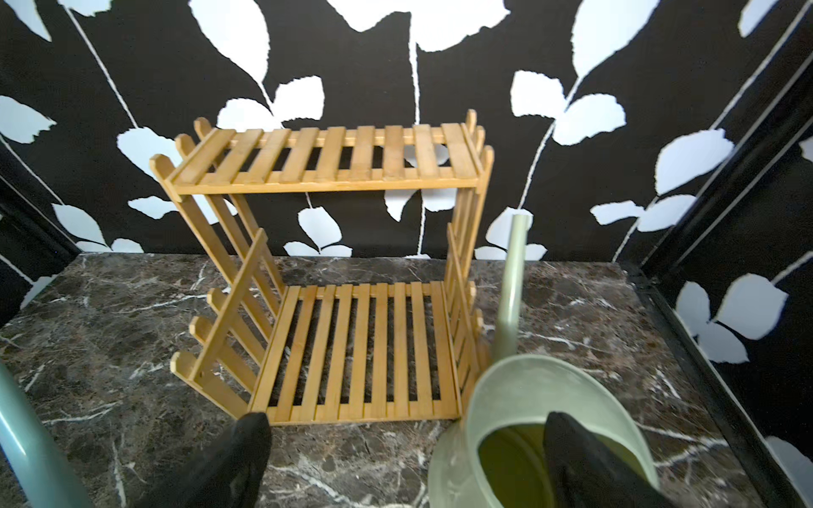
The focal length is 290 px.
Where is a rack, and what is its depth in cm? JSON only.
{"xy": [402, 367], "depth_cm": 41.0}
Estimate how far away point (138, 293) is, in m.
0.527
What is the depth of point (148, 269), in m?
0.566
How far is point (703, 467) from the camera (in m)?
0.348
